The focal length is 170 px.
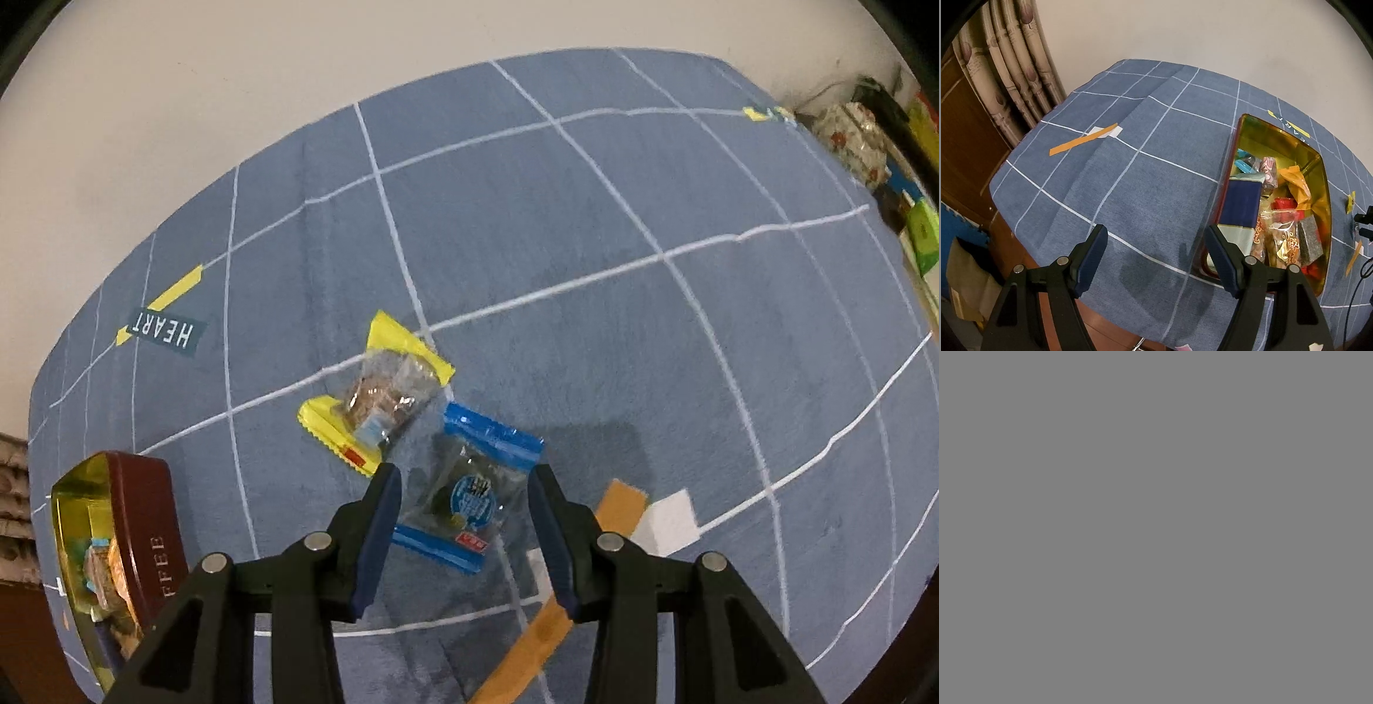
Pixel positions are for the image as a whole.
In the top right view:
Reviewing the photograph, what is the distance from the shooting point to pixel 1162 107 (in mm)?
294

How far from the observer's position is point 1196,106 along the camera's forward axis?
30.0 cm

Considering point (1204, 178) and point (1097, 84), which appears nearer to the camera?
point (1204, 178)

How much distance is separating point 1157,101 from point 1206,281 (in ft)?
1.018

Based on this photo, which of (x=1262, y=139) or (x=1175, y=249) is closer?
(x=1175, y=249)

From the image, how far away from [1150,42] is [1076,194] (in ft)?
1.656

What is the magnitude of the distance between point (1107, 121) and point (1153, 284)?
0.273 meters

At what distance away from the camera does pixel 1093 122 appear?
0.934 feet

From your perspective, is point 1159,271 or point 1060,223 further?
point 1060,223

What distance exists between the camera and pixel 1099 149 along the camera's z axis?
228 millimetres

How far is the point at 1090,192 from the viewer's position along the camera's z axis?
0.657 ft

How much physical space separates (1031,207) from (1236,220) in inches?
10.96

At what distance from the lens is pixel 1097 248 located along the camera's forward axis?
0.296ft

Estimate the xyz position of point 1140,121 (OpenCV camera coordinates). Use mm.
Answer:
(-27, -105, 269)

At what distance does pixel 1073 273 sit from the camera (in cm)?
6.3

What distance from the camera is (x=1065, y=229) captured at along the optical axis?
0.181m

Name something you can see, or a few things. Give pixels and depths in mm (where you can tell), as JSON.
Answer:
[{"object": "gold-lined red tin", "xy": [1319, 167]}, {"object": "orange tape strip", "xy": [1081, 142], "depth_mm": 261}]

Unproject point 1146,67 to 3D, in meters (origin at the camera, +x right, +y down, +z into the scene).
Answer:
(-0.028, -0.346, 0.409)
